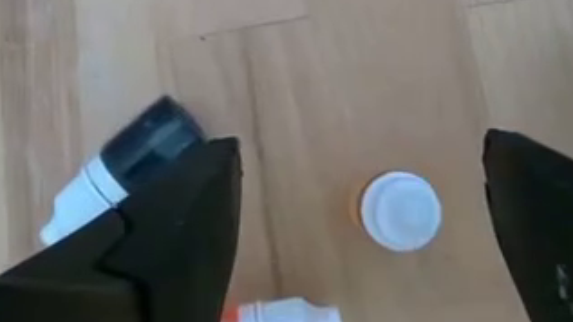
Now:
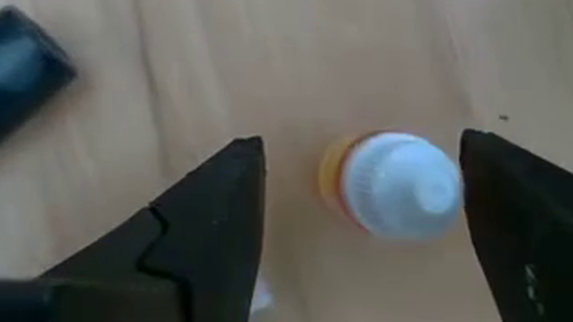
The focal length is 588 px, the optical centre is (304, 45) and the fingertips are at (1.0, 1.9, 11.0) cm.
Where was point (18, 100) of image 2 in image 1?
[169, 162]
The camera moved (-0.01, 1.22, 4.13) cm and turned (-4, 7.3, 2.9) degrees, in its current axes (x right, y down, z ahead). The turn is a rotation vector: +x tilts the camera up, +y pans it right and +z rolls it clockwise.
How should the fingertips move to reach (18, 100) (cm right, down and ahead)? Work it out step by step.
Match in image 1: (169, 162)
Lens distortion: small
With the camera's turn undone = (169, 162) rotated by (4, -7.3, -2.9) degrees = (95, 132)
Disparity in x = 95 − 18 = 77 px
Pixels from centre = 95 − 304 = -209 px
Depth = (focal length × move right − pixels from centre × move ahead) ÷ disparity = (588 × (-0.01) − (-209) × 4.13) ÷ 77 = (-5.88 − (-863.17)) ÷ 77 = 857.29 ÷ 77 = 11.1 cm
Right of the camera = (x − centre x) × depth ÷ focal length = (18 − 304) × 11.1 ÷ 588 = -5.4 cm
Down from the camera = (y − centre y) × depth ÷ focal length = (100 − 45) × 11.1 ÷ 588 = 1.0 cm
Offset = (right, down, depth) − fingertips = (-5.4, 1.0, 11.1) − (1.0, 1.9, 11.0) = (-6.4, -0.9, 0.1) cm
Would closing now pinch that exact spot? no
